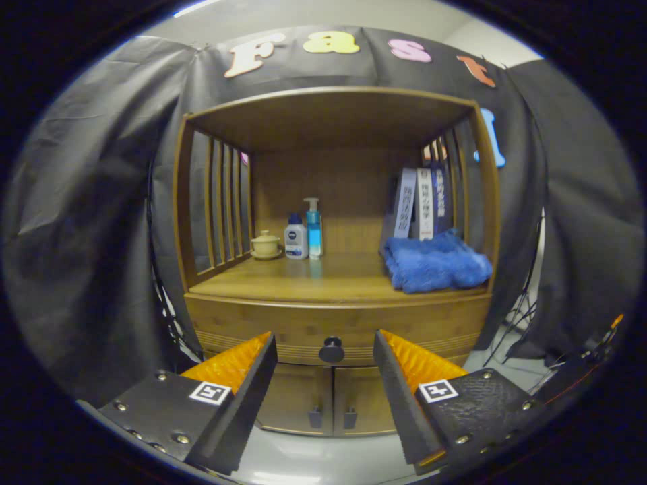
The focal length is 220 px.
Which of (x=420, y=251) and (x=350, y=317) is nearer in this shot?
(x=350, y=317)

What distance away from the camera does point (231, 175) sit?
512 mm

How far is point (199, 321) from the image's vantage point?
339mm

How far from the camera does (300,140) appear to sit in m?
0.54

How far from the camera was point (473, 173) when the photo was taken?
611 mm

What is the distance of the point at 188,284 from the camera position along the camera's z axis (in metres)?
0.35

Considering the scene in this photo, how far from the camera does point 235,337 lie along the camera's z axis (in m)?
0.33

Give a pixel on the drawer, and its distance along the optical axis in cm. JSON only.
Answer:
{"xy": [337, 330], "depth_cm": 31.1}

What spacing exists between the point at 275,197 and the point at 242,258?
0.23 metres

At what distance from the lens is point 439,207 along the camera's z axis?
0.45 meters

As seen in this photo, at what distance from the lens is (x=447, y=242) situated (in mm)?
392

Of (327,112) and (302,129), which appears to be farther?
(302,129)

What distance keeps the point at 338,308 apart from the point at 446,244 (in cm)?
25.8

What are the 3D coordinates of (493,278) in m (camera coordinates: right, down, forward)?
(0.284, 0.066, 0.286)

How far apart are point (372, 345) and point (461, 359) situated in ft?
0.66

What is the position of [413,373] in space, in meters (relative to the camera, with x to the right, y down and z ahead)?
(0.043, 0.072, 0.082)

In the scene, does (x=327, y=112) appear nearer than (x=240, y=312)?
No

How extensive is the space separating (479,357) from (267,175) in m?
1.46
